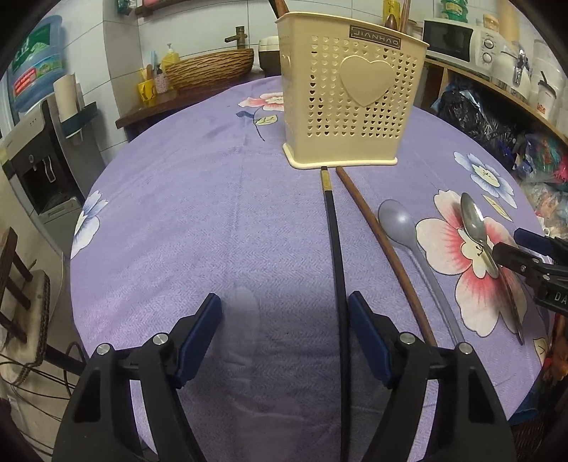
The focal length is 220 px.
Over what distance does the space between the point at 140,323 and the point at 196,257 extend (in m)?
0.061

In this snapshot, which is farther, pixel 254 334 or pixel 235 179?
pixel 235 179

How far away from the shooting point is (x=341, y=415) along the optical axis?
8.0 centimetres

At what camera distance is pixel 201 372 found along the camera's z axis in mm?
94

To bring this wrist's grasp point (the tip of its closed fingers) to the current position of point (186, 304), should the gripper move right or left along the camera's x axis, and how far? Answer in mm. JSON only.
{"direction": "left", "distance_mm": 60}

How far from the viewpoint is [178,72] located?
1.833 feet

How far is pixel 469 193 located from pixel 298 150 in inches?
8.85

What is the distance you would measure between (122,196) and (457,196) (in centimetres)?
38.7

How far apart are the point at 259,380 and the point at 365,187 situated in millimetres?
181

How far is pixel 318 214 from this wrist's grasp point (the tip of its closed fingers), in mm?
71

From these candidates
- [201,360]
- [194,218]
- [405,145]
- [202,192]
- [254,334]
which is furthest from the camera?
[405,145]

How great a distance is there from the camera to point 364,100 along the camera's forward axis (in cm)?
16.0

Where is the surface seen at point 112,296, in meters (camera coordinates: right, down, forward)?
(-0.126, 0.042, 0.118)

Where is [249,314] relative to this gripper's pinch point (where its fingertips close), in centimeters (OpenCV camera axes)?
(-2.0, 0.8, -1.3)

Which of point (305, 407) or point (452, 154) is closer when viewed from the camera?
point (305, 407)

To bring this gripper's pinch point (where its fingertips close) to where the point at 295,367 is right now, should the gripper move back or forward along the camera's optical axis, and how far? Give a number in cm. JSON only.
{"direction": "back", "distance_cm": 3.2}

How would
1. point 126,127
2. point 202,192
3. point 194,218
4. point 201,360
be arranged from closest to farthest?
1. point 201,360
2. point 194,218
3. point 202,192
4. point 126,127

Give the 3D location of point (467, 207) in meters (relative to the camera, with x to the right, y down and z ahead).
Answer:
(0.181, -0.031, 0.158)

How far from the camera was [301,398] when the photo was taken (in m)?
0.087

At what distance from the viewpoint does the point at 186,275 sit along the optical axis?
0.439 feet

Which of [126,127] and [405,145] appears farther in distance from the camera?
[126,127]

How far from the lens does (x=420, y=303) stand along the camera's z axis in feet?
0.385

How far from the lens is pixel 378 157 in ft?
0.717

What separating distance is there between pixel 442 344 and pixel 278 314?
0.349 ft

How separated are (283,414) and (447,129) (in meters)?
0.580

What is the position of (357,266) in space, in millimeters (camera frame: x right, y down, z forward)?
(48, 18, 138)

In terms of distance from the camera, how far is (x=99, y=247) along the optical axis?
0.147 metres
